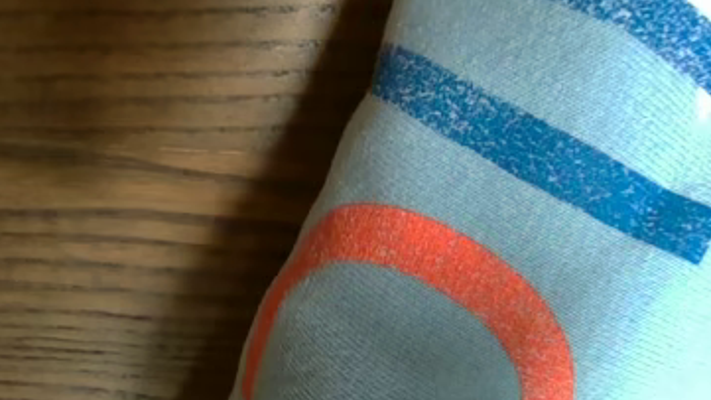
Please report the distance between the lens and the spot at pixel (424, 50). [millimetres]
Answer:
96 mm.
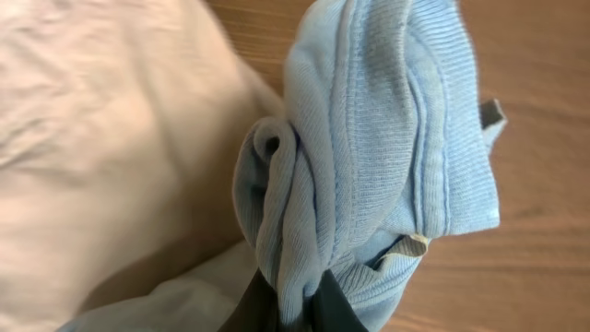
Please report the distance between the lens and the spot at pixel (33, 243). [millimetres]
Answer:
255 mm.
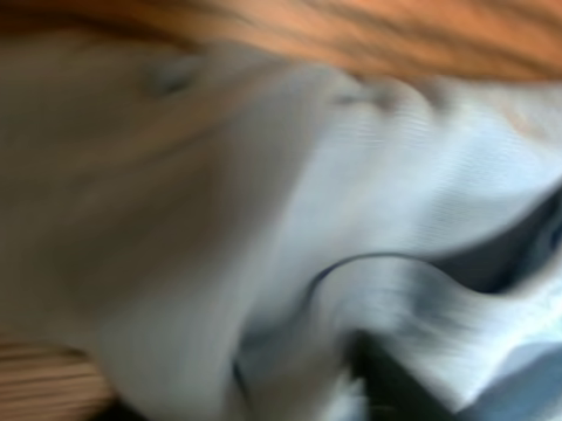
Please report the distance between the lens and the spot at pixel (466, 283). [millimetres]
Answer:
93 mm.
